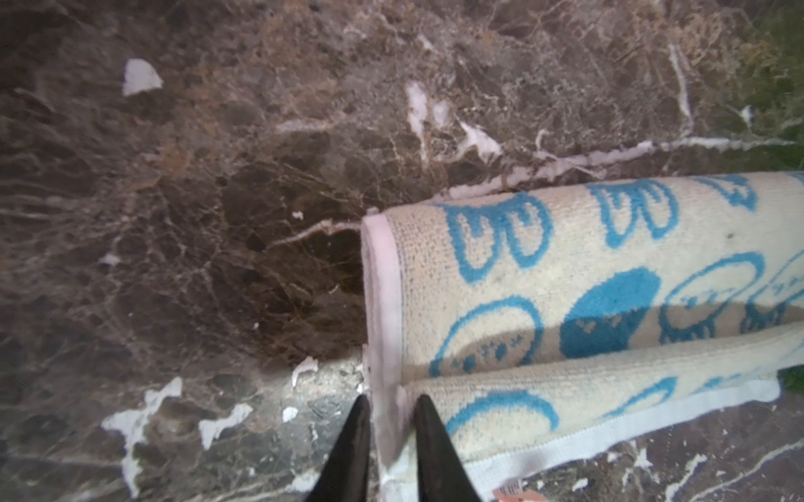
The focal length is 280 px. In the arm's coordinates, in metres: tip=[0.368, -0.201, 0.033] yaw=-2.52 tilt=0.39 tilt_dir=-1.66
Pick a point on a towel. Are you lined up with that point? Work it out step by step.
Towel: at (540, 297)
Where the gripper would land: (386, 405)
Offset right in the picture ≈ 0.063 m
Offset up in the picture ≈ 0.031 m
Picture right, in the arm's axes = (cos(yaw), sin(yaw)) = (cos(-2.52), sin(-2.52)) = (-0.813, -0.582)
Picture up, in the arm's axes = (-sin(yaw), cos(yaw)) = (0.582, -0.813)
Move = offset right × picture right + offset up × picture up = 0.063 × (-0.813, -0.582) + 0.031 × (0.582, -0.813) = (-0.033, -0.062) m
New position = tip + move = (0.368, -0.201) + (-0.033, -0.062) = (0.335, -0.263) m
Length of the move = √((-0.033)² + (-0.062)²) = 0.070 m
Lined up (within 0.02 m)? 0.070 ≥ 0.02, so no
